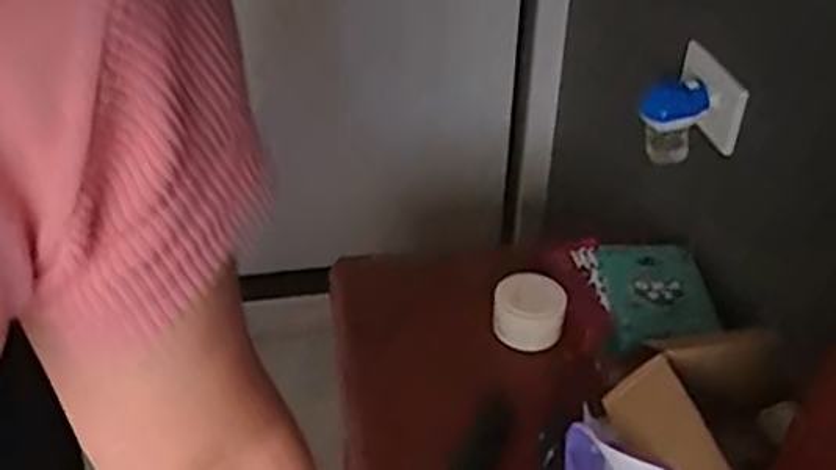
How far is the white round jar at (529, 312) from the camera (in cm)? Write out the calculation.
Opposite edges: (529, 271), (529, 353)
True span ≈ 8.8 cm
Span in the image = 353 − 271 = 82 px
Focal length ≈ 880 px
Distance = focal length × true span / span in the image = 880 × 8.8 / 82 = 94.4 cm
